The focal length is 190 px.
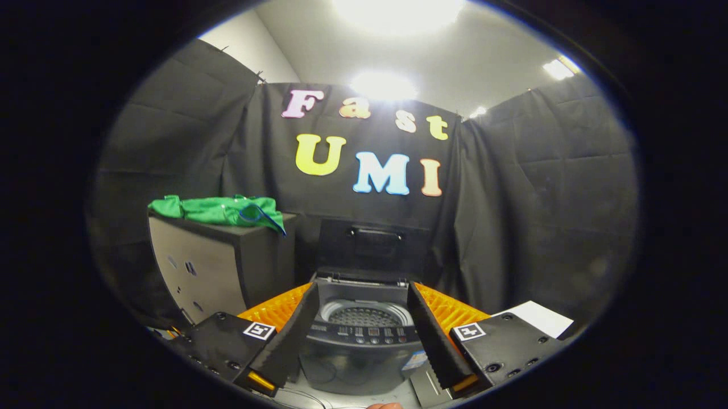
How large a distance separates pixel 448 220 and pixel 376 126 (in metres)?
0.907

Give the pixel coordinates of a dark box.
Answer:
(219, 267)

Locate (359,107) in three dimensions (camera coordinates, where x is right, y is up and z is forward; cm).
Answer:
(-6.4, 89.1, 117.9)

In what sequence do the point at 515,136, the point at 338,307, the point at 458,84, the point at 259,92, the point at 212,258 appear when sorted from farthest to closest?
1. the point at 458,84
2. the point at 259,92
3. the point at 515,136
4. the point at 338,307
5. the point at 212,258

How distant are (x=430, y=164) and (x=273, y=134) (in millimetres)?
1107

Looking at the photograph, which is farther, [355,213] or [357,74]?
[357,74]

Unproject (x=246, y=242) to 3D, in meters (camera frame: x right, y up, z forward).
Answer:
(-0.196, -0.057, 0.251)

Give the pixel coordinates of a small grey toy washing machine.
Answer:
(360, 346)

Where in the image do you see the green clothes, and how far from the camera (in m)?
[219, 209], 0.273 m

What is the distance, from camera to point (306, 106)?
1082mm

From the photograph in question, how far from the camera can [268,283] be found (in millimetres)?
335

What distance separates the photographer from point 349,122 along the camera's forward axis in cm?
116.9

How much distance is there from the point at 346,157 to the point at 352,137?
6.98 inches

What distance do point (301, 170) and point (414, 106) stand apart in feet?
3.560

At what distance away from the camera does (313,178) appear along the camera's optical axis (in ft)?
3.622

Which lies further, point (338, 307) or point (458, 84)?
point (458, 84)

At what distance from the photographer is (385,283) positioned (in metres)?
0.579

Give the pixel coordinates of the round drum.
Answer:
[362,314]

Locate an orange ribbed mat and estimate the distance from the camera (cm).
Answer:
(451, 310), 9.3 cm

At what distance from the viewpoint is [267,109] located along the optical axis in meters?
0.988

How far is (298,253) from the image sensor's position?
1.052 meters

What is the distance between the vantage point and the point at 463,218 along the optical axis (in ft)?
3.541
